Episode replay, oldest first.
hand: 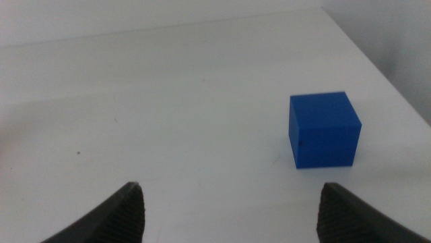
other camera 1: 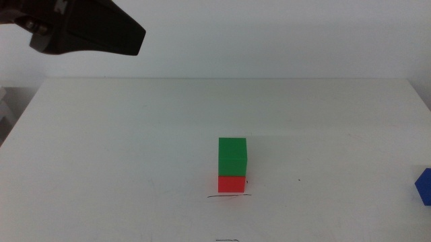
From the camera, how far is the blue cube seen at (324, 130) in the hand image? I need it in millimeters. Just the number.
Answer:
257
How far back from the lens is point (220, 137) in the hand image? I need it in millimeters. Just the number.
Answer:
334
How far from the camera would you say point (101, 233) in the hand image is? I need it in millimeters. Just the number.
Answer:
81
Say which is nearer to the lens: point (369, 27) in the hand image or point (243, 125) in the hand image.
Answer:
point (243, 125) in the hand image
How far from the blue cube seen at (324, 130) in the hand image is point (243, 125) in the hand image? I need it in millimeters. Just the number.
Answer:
108
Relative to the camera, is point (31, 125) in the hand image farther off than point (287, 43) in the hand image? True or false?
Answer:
false
